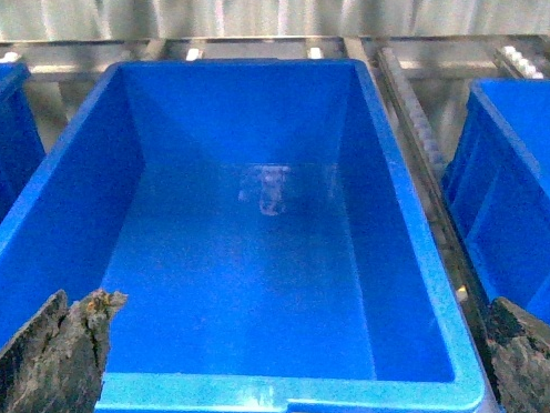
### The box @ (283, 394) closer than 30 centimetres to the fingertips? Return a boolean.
True

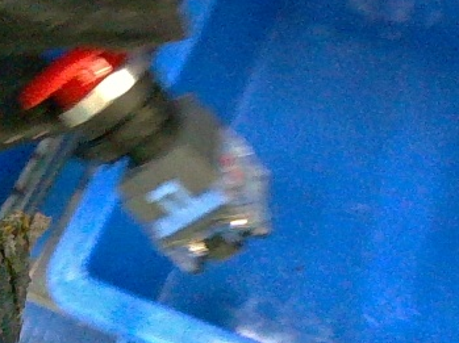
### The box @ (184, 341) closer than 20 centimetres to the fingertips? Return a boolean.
True

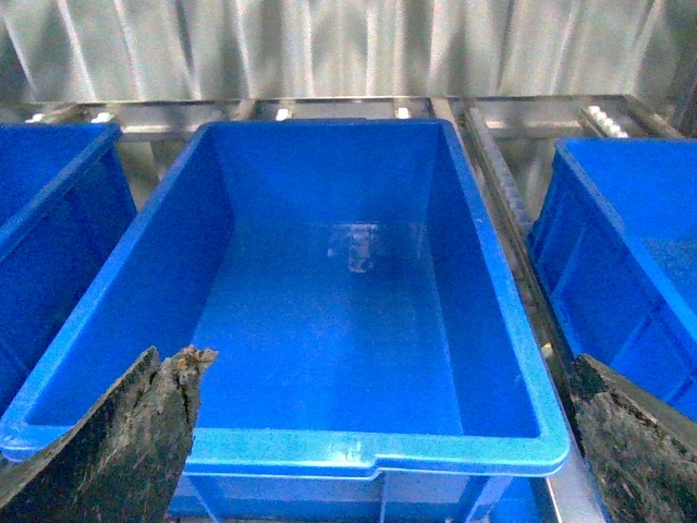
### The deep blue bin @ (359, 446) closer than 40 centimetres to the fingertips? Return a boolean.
True

